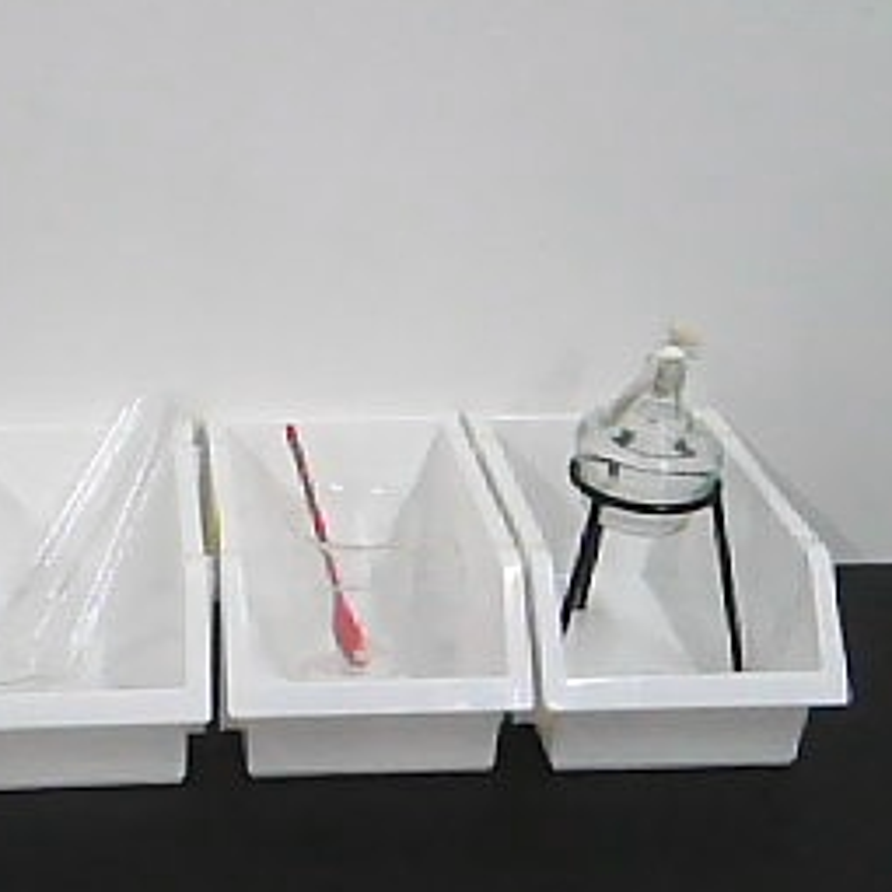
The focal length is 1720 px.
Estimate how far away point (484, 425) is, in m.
1.032
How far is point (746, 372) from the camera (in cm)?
104.6
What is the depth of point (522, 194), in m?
0.990
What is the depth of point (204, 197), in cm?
98.2
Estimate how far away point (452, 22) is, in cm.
95.0
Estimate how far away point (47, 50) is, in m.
0.941
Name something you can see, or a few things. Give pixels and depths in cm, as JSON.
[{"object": "black metal tripod stand", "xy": [592, 508], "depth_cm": 103.6}, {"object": "clear glass tubes", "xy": [43, 620], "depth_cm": 99.7}, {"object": "glass alcohol lamp", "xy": [652, 425], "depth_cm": 90.4}, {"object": "small beaker in bin", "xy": [365, 582], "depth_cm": 101.3}, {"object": "red glass dropper", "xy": [348, 627], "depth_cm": 98.5}]
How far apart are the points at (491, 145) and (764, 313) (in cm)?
20.1
